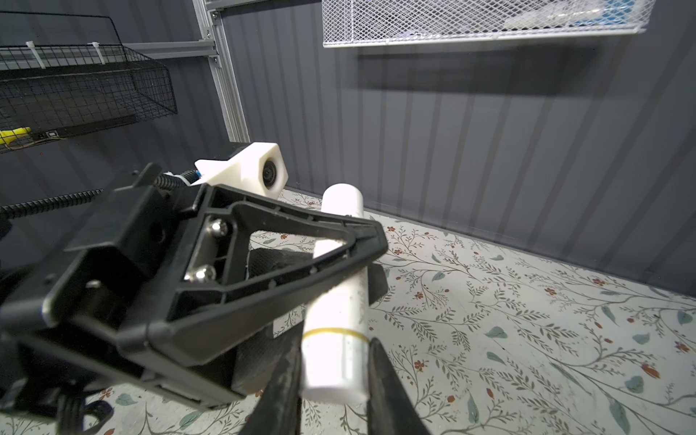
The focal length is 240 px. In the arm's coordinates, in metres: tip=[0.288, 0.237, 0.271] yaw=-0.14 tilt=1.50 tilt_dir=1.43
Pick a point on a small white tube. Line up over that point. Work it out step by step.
Small white tube: pixel (334, 336)
Spot straight below the gripper: (332, 351)
Gap right in the picture ≈ 0.001 m
Gap up in the picture ≈ -0.005 m (measured in the arm's xy plane; from this camera angle, the point appears above the landing spot)
Picture right, in the arm's axes = (cos(yaw), sin(yaw)) = (cos(-0.14), sin(-0.14)) = (0.990, -0.140)
Picture up, in the arm's axes = (-sin(yaw), cos(yaw)) = (0.140, 0.990)
Move = gap right × picture right + gap up × picture up = 0.001 × (0.990, -0.140) + (-0.005) × (0.140, 0.990) = (0.000, -0.005) m
New position = tip + move = (0.288, 0.237) + (0.000, -0.005) = (0.288, 0.232) m
Length of the move = √(0.000² + (-0.005)²) = 0.005 m
Lined up before moving (within 0.02 m)? 0.005 < 0.02, so yes
